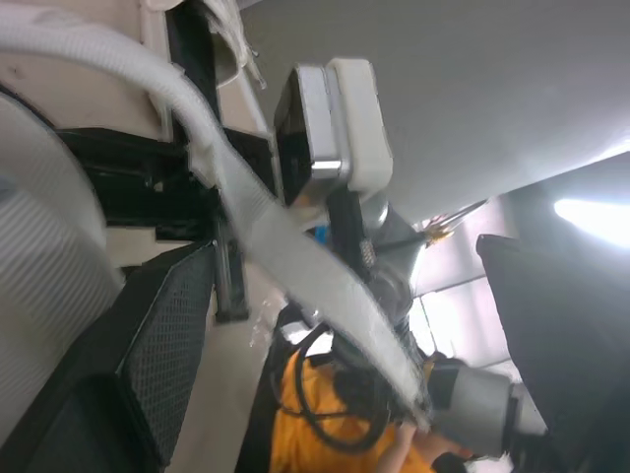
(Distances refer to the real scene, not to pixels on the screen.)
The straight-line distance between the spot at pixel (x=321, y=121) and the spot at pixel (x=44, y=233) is 3.1 inches.
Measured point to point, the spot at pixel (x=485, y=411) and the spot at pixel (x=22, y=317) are 12.0 inches apart.
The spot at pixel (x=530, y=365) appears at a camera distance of 3.2 inches.
